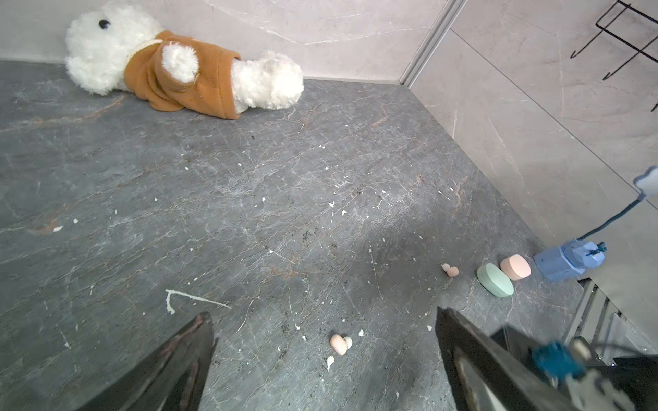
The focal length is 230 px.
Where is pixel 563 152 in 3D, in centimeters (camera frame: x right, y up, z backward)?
(57.4, 9.5, -56.1)

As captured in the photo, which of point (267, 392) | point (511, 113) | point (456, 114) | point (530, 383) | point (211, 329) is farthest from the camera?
point (456, 114)

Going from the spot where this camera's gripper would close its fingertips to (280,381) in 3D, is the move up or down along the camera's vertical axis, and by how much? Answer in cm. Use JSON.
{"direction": "down", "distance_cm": 13.1}

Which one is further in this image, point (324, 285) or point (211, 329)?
point (324, 285)

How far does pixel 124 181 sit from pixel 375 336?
1.215 ft

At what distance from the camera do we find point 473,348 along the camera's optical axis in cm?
7.9

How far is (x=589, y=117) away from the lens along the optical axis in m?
0.52

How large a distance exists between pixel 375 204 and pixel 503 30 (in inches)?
23.24

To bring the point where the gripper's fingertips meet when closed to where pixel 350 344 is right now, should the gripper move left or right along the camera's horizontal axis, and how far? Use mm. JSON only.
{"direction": "right", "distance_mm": 26}

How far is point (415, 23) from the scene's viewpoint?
0.67m

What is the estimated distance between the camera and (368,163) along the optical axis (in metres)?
0.49

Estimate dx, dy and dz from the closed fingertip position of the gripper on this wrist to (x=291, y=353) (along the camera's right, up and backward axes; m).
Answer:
(-0.041, -0.115, -0.163)

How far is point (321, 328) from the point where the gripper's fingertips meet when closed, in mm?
214

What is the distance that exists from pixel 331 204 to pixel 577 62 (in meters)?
0.64

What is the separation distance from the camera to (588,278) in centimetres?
56.7

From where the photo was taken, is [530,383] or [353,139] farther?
[353,139]

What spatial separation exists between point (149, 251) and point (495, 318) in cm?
52.3

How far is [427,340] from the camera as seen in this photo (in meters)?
0.32

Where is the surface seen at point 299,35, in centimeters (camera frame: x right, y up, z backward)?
(-6.9, 34.1, -52.8)

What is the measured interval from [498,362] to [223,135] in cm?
41.5

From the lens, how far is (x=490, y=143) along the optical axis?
684 mm

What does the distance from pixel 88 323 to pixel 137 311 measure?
0.04 meters

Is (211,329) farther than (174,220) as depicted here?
No

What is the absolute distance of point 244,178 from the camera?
1.170 feet

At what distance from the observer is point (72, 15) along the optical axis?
0.34 metres

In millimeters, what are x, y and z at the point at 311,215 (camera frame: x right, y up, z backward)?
(-27, -31, -365)

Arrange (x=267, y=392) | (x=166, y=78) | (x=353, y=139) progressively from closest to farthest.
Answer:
(x=267, y=392), (x=166, y=78), (x=353, y=139)
